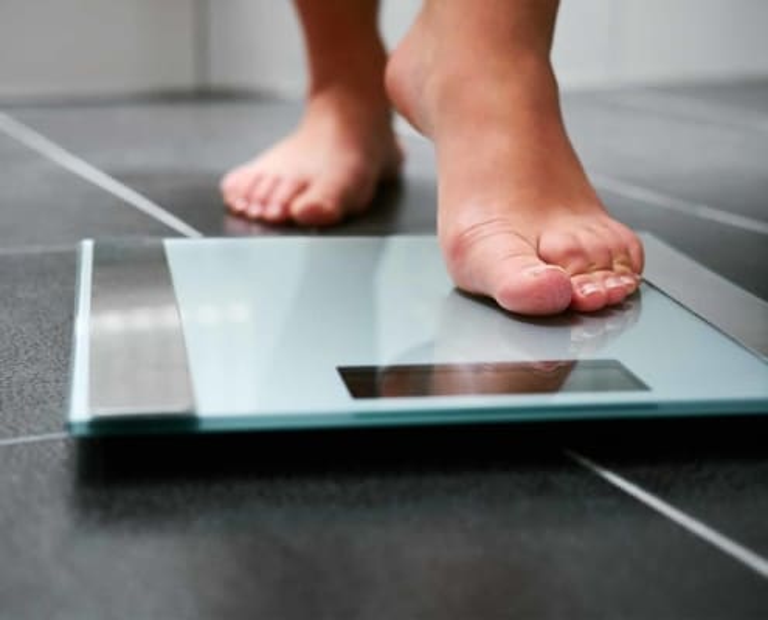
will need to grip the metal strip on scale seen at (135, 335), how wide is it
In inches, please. About 1.5 inches, judging by the image.
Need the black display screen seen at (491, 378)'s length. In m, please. around 0.118 metres
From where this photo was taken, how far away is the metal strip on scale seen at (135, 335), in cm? It's roughly 80.7 centimetres from the lens.
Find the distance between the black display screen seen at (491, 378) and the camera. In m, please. Approximately 0.772 metres.
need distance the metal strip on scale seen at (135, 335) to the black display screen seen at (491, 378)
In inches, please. I get 5.9 inches.
